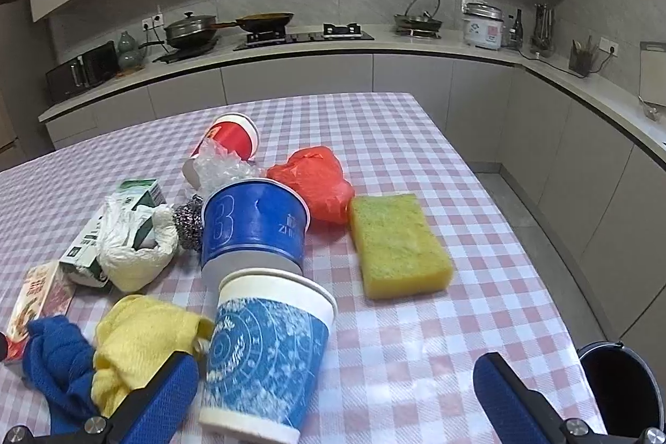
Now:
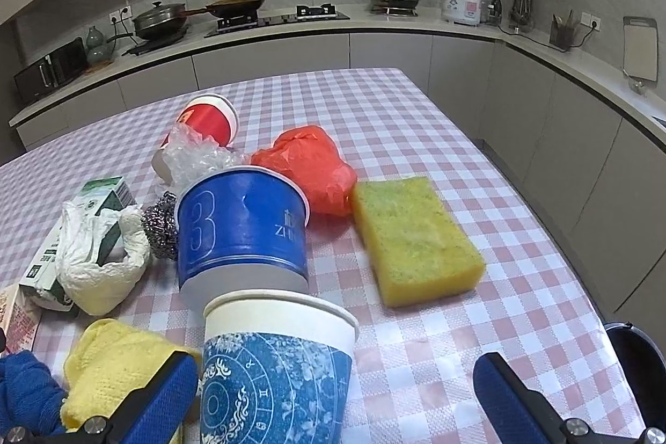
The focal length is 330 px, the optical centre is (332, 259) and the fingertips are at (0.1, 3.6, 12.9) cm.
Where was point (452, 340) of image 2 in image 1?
[420, 329]
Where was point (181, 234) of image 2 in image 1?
[205, 228]
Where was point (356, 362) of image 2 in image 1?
[337, 338]
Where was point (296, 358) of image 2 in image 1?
[283, 318]
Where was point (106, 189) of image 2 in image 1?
[142, 189]
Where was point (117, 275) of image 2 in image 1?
[149, 259]
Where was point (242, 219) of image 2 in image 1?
[254, 218]
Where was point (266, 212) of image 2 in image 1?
[273, 214]
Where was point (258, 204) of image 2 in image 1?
[267, 207]
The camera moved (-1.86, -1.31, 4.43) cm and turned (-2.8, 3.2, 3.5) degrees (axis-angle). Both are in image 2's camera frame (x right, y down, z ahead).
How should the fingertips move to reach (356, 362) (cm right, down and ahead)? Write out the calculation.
Match in image 1: (337, 338)
Lens distortion: small
Corrected for the turn = (337, 338) rotated by (2.8, -3.2, -3.5) degrees = (323, 321)
Disparity in y = 321 - 362 = -41 px
Pixels from centre = 321 - 259 = 62 px
Depth = (focal length * move down - pixels from centre * move ahead) / disparity = (330 * (-1.31) - 62 * 4.43) / (-41) = (-432.3 - 274.66) / (-41) = -706.96 / (-41) = 17.2 cm
Right of the camera = (x - centre x) * depth / focal length = (356 - 332) * 17.2 / 330 = 1.3 cm
Down from the camera = (y - centre y) * depth / focal length = (362 - 259) * 17.2 / 330 = 5.4 cm
From the fingertips = (right, down, depth) - fingertips = (1.3, 5.4, 17.2) - (0.1, 3.6, 12.9) = (1.2, 1.8, 4.3) cm
Would closing now pinch that exact spot? no
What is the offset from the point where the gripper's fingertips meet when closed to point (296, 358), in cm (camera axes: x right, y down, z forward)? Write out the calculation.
Match in image 1: (283, 318)
Lens distortion: small
Corrected for the turn = (283, 318) rotated by (2.8, -3.2, -3.5) degrees = (268, 305)
Disparity in y = 305 - 358 = -53 px
Pixels from centre = 305 - 259 = 46 px
Depth = (focal length * move down - pixels from centre * move ahead) / disparity = (330 * (-1.31) - 46 * 4.43) / (-53) = (-432.3 - 203.78) / (-53) = -636.08 / (-53) = 12.0 cm
Right of the camera = (x - centre x) * depth / focal length = (296 - 332) * 12.0 / 330 = -1.3 cm
Down from the camera = (y - centre y) * depth / focal length = (358 - 259) * 12.0 / 330 = 3.6 cm
From the fingertips = (right, down, depth) - fingertips = (-1.3, 3.6, 12.0) - (0.1, 3.6, 12.9) = (-1.4, 0.0, -0.9) cm
Would closing now pinch that exact spot? yes
